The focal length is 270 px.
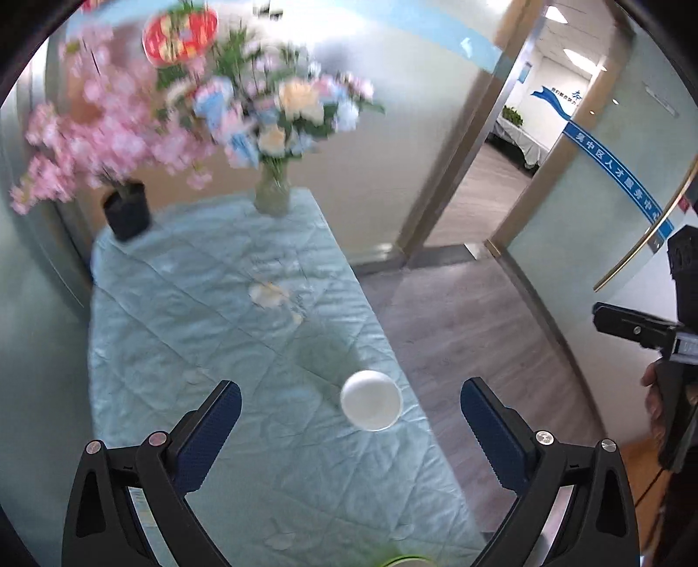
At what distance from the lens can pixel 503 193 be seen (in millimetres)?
2380

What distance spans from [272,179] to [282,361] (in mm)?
373

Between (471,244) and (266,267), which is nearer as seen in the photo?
(266,267)

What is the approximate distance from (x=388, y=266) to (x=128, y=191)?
3.335ft

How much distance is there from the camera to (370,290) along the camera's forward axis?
1.164 m

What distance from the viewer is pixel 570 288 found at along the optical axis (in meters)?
1.266

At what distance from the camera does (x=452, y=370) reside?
1049mm

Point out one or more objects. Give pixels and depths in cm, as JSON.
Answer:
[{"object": "light blue quilted cloth", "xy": [210, 332], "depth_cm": 42.8}, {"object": "small white bowl", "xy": [371, 406], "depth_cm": 42.9}]

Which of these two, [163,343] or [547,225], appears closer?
[163,343]

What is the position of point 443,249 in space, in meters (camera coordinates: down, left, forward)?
(-0.309, -0.553, 1.481)

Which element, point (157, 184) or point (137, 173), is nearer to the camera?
point (137, 173)

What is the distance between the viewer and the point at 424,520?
329 mm

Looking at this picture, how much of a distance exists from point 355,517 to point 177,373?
36.9 centimetres

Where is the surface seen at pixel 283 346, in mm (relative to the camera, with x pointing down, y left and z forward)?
(77, 112, 450)

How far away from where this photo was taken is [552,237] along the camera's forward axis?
1309 mm

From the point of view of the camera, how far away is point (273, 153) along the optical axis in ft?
1.277

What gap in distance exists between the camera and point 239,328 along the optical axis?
1.465 feet

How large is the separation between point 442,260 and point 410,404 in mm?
1140
